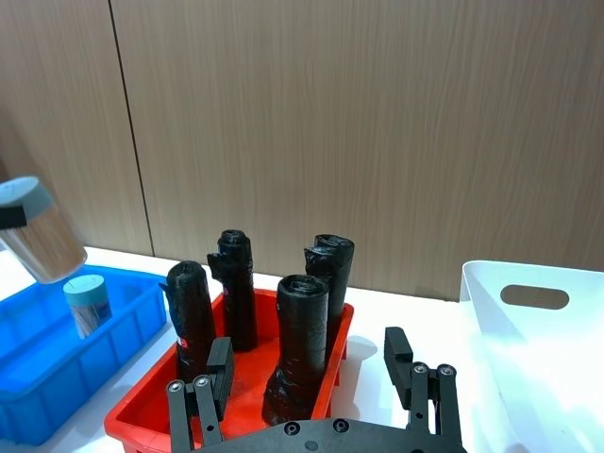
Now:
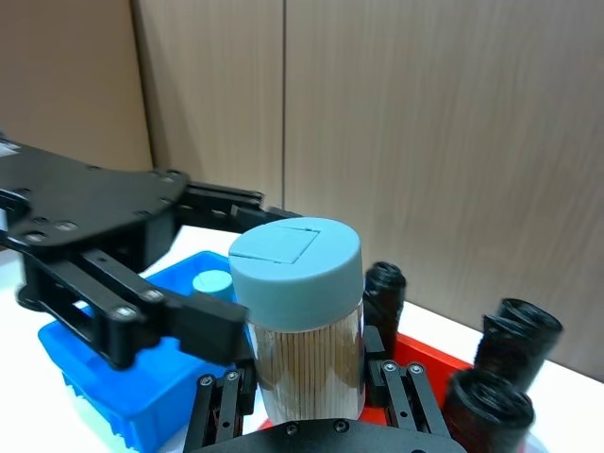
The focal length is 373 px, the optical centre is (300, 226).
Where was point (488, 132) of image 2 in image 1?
[299, 125]
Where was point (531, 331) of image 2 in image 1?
[334, 250]
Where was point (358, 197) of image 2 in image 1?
[212, 193]
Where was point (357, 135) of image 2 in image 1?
[201, 140]
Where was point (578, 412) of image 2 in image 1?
[395, 317]
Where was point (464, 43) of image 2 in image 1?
[269, 59]
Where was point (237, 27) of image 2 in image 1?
[72, 53]
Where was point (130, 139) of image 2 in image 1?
out of view
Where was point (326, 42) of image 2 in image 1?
[160, 63]
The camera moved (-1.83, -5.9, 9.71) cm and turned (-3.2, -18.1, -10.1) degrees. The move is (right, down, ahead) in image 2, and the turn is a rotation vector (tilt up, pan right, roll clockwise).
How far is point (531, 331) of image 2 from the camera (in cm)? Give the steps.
Match in image 1: (334, 250)
Lens distortion: small
Without the rotation = (334, 250) rotated by (3.2, 18.1, 10.1) degrees = (456, 247)
Shift in y = 247 - 331 = -84 px
Pixels from centre = 247 - 226 = 21 px
Depth = (focal length * move down - pixels from centre * move ahead) / shift = (373 * (-5.9) - 21 * 9.71) / (-84) = (-2200.7 - 203.91) / (-84) = -2404.61 / (-84) = 28.6 cm
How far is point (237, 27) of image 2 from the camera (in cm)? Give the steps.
Match in image 1: (72, 53)
Lens distortion: small
Without the rotation = (72, 53) rotated by (3.2, 18.1, 10.1) degrees = (238, 24)
Shift in y = 24 - 27 = -3 px, too small to triangulate
Depth: about 61.6 cm
